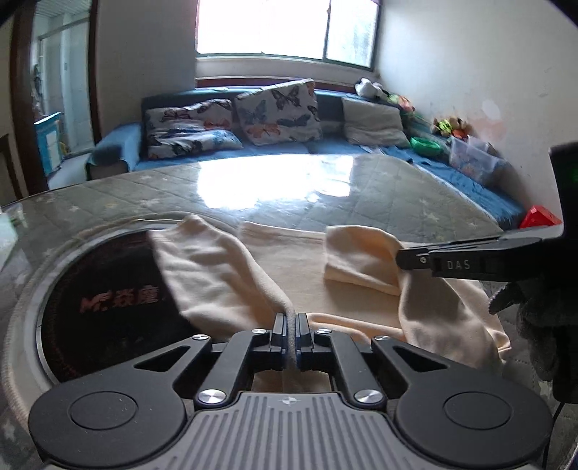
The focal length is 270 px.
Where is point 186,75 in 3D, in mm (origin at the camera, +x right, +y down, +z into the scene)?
(-739, -1269, 1481)

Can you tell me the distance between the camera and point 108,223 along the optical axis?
30.1 cm

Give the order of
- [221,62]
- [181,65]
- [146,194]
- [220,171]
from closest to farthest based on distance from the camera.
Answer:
[146,194] < [220,171] < [181,65] < [221,62]

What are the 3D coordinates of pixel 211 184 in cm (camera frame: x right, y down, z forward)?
(-12.6, -11.0, 40.0)

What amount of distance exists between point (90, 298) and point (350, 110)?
2.17m

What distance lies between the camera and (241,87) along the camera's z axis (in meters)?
1.73

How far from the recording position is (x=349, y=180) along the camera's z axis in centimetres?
45.6

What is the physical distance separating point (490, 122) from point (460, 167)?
0.50 metres

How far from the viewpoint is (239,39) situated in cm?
193.4

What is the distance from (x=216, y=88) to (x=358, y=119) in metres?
1.12

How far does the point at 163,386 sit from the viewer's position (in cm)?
6.1

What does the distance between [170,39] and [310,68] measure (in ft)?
4.79

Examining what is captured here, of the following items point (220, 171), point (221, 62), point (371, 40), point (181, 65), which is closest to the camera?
point (220, 171)

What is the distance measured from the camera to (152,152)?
1327 millimetres

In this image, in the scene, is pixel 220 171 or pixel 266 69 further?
pixel 266 69

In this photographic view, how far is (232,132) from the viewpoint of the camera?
1.62 m

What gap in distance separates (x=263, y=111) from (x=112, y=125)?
3.630 ft

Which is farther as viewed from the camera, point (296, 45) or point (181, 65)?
point (296, 45)

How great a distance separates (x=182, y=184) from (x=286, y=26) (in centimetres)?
267.5

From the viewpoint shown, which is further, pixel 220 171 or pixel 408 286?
pixel 220 171

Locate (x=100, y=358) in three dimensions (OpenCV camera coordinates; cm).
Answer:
(-15.4, 8.3, 16.5)

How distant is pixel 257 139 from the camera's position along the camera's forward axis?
1.65 meters

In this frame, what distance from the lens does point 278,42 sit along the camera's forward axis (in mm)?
2064
